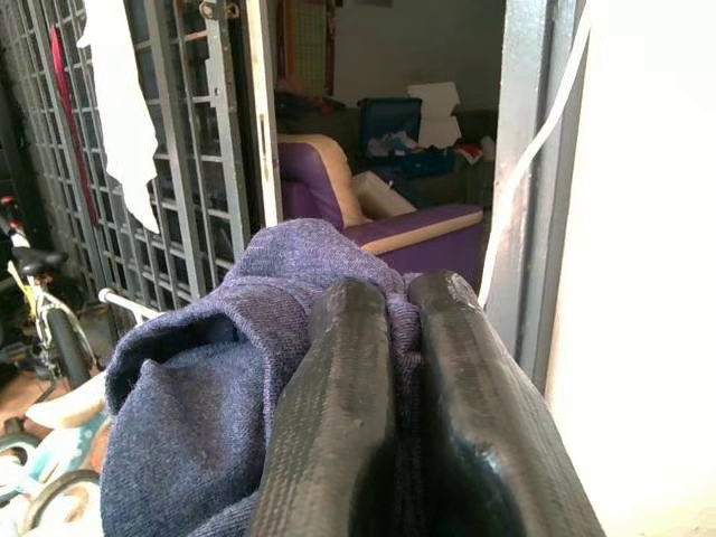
is pixel (633,250) more distant from the lens than the dark blue knitted garment at (213,380)
Return a boolean. -> true
is pixel (150,27) more distant from the lens than pixel (633,262)
Return a boolean. -> true
is pixel (170,397) more distant from the lens than pixel (50,446)
Return a boolean. -> false
is pixel (191,385) more distant from the lens than pixel (629,429)
Return a boolean. -> false
Between pixel (633,250) and the dark blue knitted garment at (213,380), what's the distance? -> about 59.4 cm
